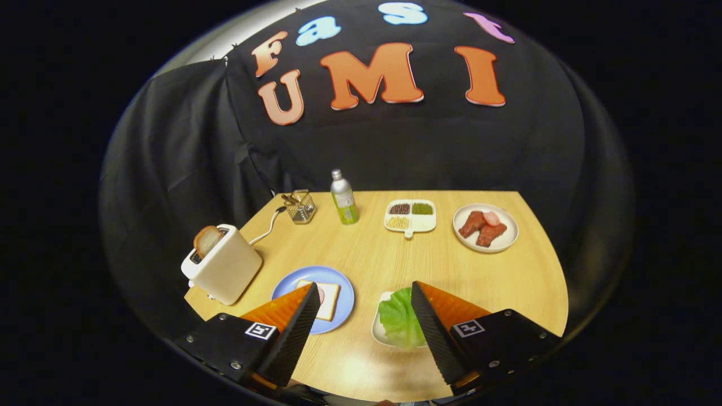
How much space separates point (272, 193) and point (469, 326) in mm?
1295

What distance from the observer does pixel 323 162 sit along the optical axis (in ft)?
2.782

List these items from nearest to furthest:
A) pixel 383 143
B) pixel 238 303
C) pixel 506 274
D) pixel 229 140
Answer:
pixel 506 274, pixel 238 303, pixel 383 143, pixel 229 140

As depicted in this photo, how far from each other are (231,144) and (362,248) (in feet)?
3.494

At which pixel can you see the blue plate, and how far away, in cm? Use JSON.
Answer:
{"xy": [341, 282], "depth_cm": 38.8}

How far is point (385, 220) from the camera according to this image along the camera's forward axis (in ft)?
1.841

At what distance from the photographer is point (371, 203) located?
685 mm

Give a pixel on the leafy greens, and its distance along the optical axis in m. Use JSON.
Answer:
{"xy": [399, 319], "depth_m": 0.212}

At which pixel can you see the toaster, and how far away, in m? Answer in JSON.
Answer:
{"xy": [223, 269], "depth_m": 0.336}

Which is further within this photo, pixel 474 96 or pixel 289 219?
pixel 289 219

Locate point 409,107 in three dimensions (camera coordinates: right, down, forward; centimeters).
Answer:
(15.1, -41.2, 54.2)

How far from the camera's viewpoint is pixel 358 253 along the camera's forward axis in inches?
19.04

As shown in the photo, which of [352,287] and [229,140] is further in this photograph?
[229,140]

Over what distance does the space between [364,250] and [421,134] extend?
0.500m

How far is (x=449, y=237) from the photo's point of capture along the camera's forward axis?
0.462 metres

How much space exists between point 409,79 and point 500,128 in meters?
0.376

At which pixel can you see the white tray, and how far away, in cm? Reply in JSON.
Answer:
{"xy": [377, 330], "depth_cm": 27.9}

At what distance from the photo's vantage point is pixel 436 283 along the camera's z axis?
1.160ft

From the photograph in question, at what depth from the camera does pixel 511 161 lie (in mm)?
528

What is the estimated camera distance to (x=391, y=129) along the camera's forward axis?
62.6cm

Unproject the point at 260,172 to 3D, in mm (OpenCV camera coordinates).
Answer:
(-677, -281, 1027)
